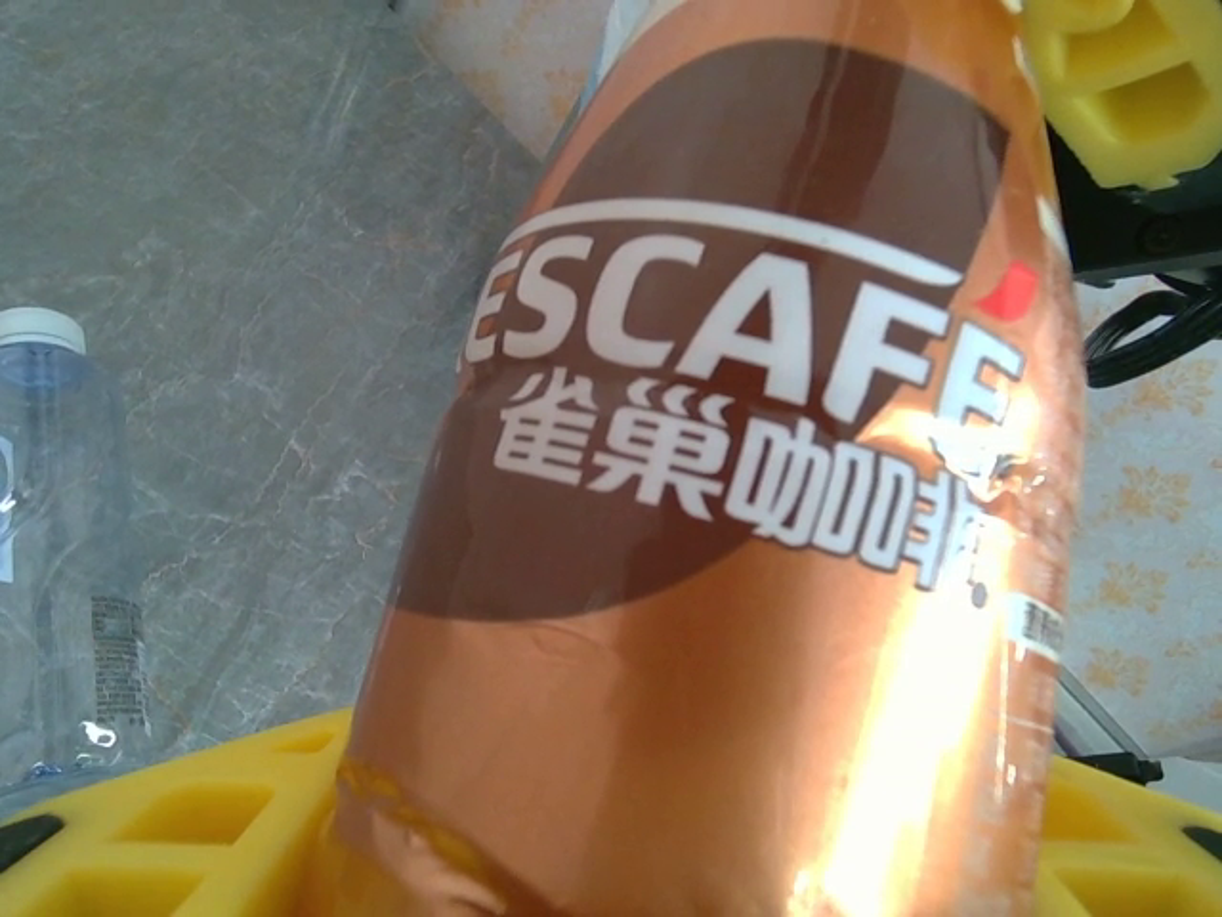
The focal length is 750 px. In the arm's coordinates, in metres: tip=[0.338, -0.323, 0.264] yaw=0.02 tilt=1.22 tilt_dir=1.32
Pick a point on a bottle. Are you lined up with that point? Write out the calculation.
Bottle: at (715, 658)
Spot straight below the gripper: (611, 738)
Offset right in the picture ≈ -0.021 m (as if seen from straight overhead; perspective puts the point's pixel right of the landing spot)
Offset up in the picture ≈ -0.012 m (as if seen from straight overhead; perspective puts the point's pixel above the landing spot)
Picture right, in the arm's axes = (cos(yaw), sin(yaw)) = (cos(0.02), sin(0.02)) = (1.000, 0.020)
Picture up, in the arm's axes = (-sin(yaw), cos(yaw)) = (-0.020, 1.000)
Move = offset right × picture right + offset up × picture up = -0.021 × (1.000, 0.020) + (-0.012) × (-0.020, 1.000) = (-0.021, -0.012) m
Goal = tip + move = (0.338, -0.323) + (-0.021, -0.012) = (0.317, -0.335) m
Distance to move = √((-0.021)² + (-0.012)²) = 0.024 m
Lined up (within 0.02 m)? 0.024 ≥ 0.02, so no
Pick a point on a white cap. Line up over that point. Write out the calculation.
White cap: at (41, 333)
Spot straight below the gripper: (611, 738)
Offset right in the picture ≈ -0.126 m
Offset up in the picture ≈ 0.185 m
Picture right, in the arm's axes = (cos(yaw), sin(yaw)) = (cos(0.02), sin(0.02)) = (1.000, 0.020)
Picture up, in the arm's axes = (-sin(yaw), cos(yaw)) = (-0.020, 1.000)
Move = offset right × picture right + offset up × picture up = -0.126 × (1.000, 0.020) + 0.185 × (-0.020, 1.000) = (-0.130, 0.182) m
Goal = tip + move = (0.338, -0.323) + (-0.130, 0.182) = (0.208, -0.141) m
Distance to move = √((-0.130)² + 0.182²) = 0.224 m
Already lined up (within 0.02 m)? 0.224 ≥ 0.02, so no
